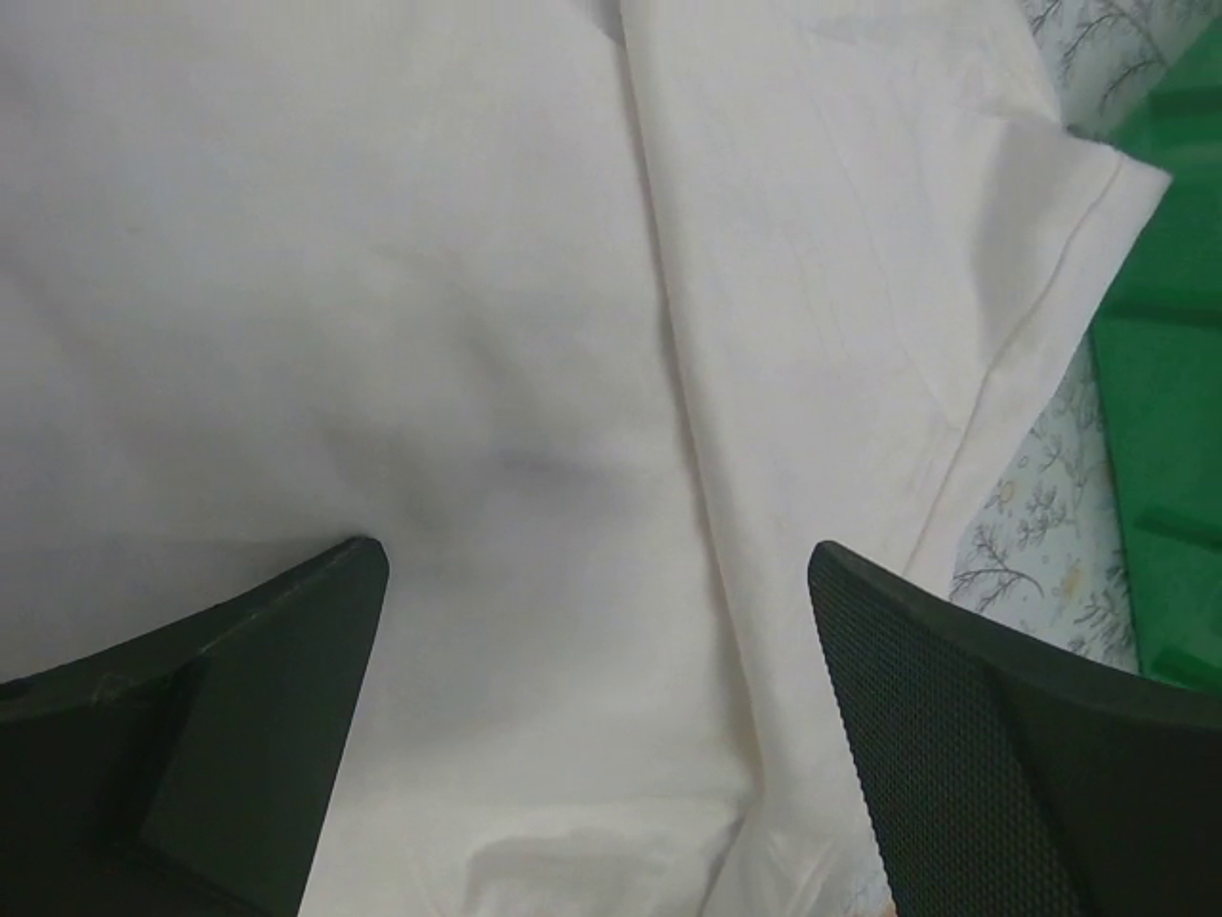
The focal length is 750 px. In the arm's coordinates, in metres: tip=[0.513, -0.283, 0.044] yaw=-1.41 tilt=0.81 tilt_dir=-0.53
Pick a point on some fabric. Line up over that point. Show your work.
Fabric: pixel (558, 310)
Going straight down, the gripper lands at: (520, 514)
Offset right in the picture ≈ 0.009 m
Offset up in the picture ≈ 0.046 m
Picture right, in the arm's axes = (cos(yaw), sin(yaw)) = (cos(-1.41), sin(-1.41)) = (0.160, -0.987)
Picture up, in the arm's axes = (-sin(yaw), cos(yaw)) = (0.987, 0.160)
Move = offset right * picture right + offset up * picture up = 0.009 * (0.160, -0.987) + 0.046 * (0.987, 0.160) = (0.047, -0.002) m
Goal = tip + move = (0.513, -0.283) + (0.047, -0.002) = (0.560, -0.285) m
Length of the move = sqrt(0.047^2 + (-0.002)^2) = 0.047 m
Lined up before moving (within 0.02 m)? 0.047 >= 0.02, so no
